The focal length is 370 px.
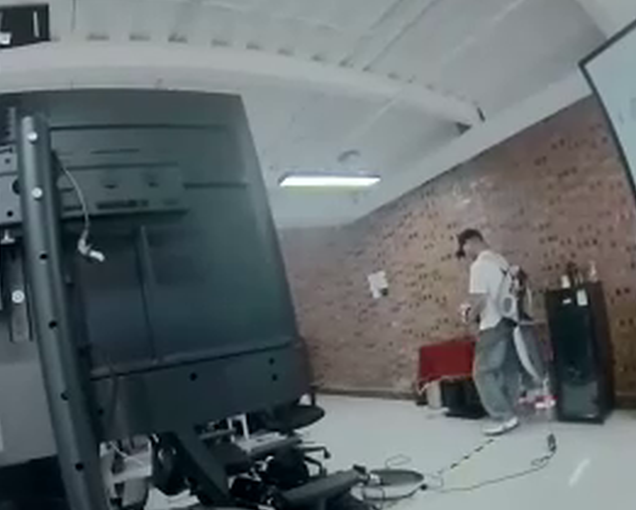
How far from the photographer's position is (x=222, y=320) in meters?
0.587

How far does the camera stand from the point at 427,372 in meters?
3.469

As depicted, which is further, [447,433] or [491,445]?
[447,433]

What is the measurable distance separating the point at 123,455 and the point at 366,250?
3.387 m

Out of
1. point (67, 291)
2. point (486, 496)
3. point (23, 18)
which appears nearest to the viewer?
point (67, 291)

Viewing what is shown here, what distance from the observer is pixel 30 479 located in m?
0.579

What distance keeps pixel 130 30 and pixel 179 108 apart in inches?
58.36

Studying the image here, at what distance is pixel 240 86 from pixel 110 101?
1.848 metres

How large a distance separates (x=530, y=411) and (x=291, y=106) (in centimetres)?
295.6

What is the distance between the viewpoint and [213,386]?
0.525 metres

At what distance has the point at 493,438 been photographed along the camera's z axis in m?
2.451

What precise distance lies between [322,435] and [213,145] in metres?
3.036

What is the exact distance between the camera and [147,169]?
0.515m

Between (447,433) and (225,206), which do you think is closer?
(225,206)

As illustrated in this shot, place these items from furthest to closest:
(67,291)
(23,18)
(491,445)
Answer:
(491,445) > (23,18) > (67,291)

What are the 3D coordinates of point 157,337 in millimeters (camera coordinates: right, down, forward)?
(-243, 123, 514)

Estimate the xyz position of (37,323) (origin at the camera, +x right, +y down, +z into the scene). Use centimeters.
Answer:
(-31.7, 6.8, 33.5)

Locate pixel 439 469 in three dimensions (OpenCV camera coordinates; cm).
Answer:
(82.4, 126.3, 208.7)

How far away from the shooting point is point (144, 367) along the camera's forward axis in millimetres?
483

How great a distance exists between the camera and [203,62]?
1.914 m

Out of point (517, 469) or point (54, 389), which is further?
point (517, 469)

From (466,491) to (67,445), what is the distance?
2053 mm

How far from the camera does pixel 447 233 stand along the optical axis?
3715 millimetres
